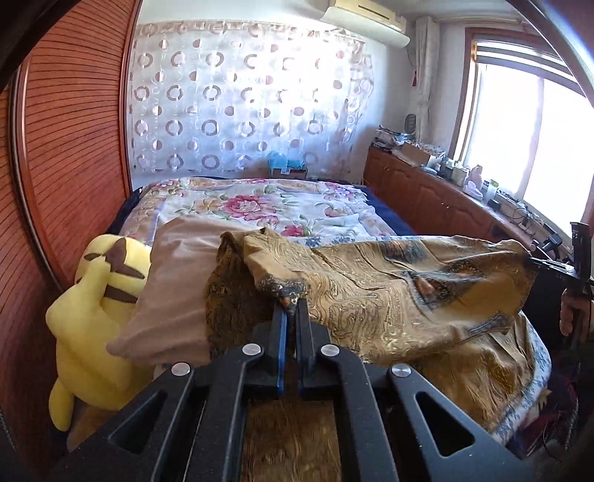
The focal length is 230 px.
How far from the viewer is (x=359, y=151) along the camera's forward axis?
202.7cm

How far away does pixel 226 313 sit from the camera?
0.683 feet

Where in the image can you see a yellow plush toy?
(93, 308)

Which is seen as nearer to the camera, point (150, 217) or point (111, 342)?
point (111, 342)

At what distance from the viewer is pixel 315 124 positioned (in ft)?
5.844

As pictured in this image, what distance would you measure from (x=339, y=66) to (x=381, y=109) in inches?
23.65

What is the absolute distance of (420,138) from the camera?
1.677m

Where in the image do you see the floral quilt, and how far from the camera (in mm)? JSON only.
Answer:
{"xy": [260, 208], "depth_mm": 1064}

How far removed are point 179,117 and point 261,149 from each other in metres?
0.760

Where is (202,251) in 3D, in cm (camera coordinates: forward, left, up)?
(27.7, 11.3, -0.3)

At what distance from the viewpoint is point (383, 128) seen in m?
1.839

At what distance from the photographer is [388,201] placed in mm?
1886

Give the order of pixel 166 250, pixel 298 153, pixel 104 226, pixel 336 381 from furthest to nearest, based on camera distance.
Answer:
1. pixel 298 153
2. pixel 104 226
3. pixel 166 250
4. pixel 336 381

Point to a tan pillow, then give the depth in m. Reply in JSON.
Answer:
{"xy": [175, 282], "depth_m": 0.236}

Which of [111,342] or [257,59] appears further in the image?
[257,59]

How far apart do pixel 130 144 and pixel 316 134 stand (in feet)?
5.341

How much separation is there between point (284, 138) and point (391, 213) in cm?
113.0

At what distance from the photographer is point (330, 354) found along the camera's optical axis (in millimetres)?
77

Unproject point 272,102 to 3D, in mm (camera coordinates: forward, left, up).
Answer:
(1587, 149, 1192)

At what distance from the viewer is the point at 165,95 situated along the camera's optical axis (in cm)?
128.6

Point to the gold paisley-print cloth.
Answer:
(390, 289)
